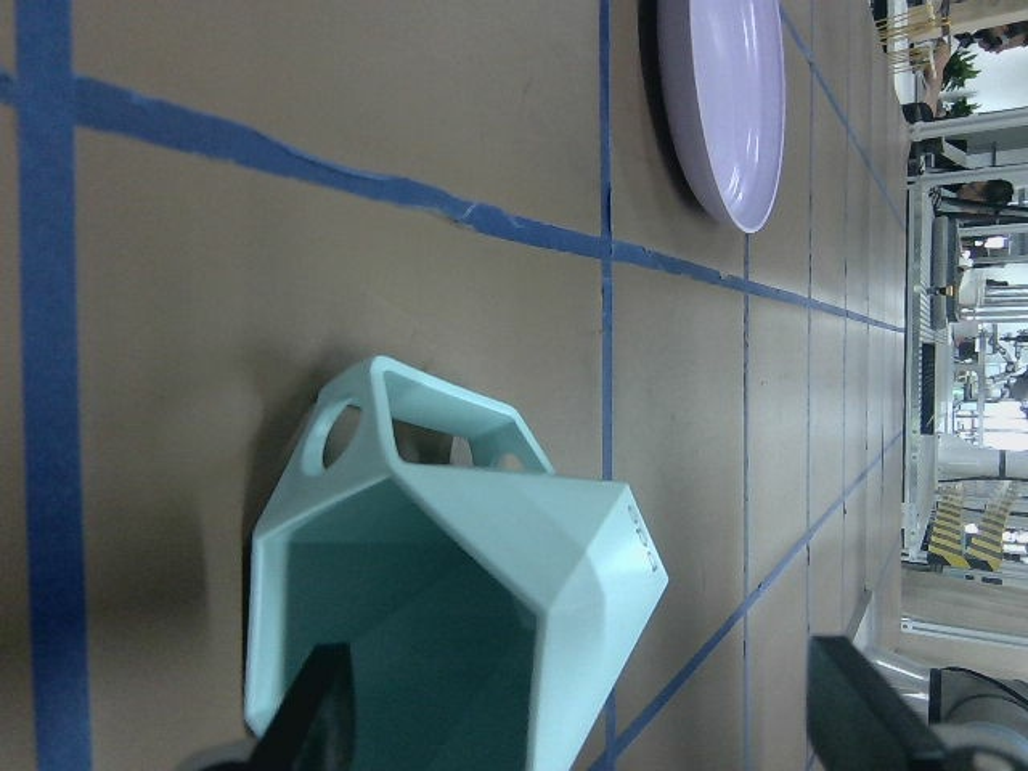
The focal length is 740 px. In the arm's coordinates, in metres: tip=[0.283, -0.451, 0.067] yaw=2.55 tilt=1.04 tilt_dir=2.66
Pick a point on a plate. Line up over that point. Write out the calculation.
Plate: at (723, 57)
Spot straight below the gripper: (576, 655)
Error right in the picture ≈ 0.345 m
Error up in the picture ≈ 0.263 m
Picture right, in the arm's axes = (cos(yaw), sin(yaw)) = (cos(2.55), sin(2.55)) = (-0.830, 0.558)
Picture up, in the arm's axes = (-sin(yaw), cos(yaw)) = (-0.558, -0.830)
Move = error right · picture right + error up · picture up = 0.345 · (-0.830, 0.558) + 0.263 · (-0.558, -0.830) = (-0.433, -0.026) m
Goal = tip + move = (0.283, -0.451) + (-0.433, -0.026) = (-0.150, -0.477) m
Length of the move = √((-0.433)² + (-0.026)²) = 0.434 m
Lined up before moving (within 0.02 m)? 0.434 ≥ 0.02, so no
